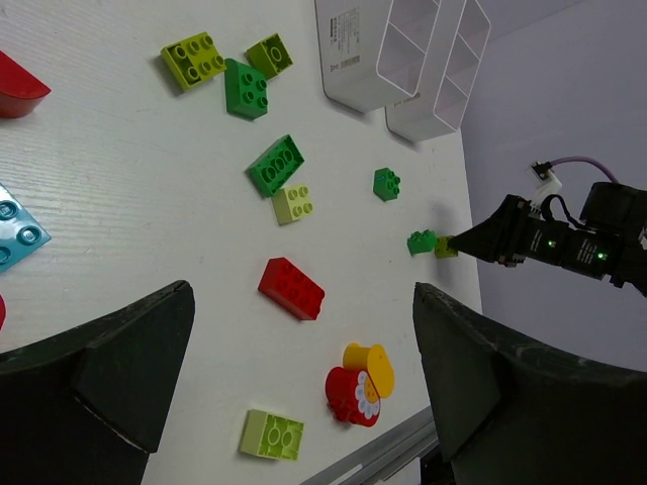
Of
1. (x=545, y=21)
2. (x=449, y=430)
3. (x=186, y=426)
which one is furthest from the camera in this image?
(x=545, y=21)

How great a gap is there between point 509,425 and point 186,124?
304 mm

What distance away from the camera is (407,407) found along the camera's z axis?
523 mm

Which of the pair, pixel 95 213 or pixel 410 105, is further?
pixel 410 105

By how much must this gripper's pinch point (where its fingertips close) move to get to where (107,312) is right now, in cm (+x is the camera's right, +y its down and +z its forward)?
(-12.6, 2.5, 10.0)

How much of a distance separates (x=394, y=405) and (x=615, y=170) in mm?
597

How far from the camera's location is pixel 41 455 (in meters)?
0.07

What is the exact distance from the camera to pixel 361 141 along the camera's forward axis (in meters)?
0.51

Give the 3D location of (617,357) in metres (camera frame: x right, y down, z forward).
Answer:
(0.536, 0.197, 0.698)

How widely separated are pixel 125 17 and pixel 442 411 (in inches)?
12.65

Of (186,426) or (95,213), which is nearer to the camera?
(95,213)

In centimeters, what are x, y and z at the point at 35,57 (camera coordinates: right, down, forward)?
(-16.8, -11.3, 23.5)

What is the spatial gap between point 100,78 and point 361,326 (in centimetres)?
34.8

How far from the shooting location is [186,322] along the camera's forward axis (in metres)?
0.14

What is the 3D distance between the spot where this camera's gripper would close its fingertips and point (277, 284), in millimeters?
195

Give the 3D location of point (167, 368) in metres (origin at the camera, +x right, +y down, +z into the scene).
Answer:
(-0.047, 0.038, 0.124)

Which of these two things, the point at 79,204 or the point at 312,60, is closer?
the point at 79,204

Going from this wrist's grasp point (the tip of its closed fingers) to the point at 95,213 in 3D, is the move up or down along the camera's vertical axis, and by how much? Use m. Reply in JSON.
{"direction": "up", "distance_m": 0.038}

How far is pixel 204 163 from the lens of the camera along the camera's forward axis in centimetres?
32.0

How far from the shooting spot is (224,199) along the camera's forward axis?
0.33 meters

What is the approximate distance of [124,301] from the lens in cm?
25.9

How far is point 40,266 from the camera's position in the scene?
22.4 centimetres

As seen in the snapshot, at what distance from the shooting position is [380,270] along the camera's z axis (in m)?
0.51

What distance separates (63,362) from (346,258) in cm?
39.1

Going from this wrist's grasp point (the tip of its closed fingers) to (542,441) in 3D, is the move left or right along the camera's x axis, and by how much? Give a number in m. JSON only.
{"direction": "right", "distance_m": 0.042}

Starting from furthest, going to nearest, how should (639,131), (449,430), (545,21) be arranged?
1. (545,21)
2. (639,131)
3. (449,430)

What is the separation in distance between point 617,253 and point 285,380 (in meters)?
0.43
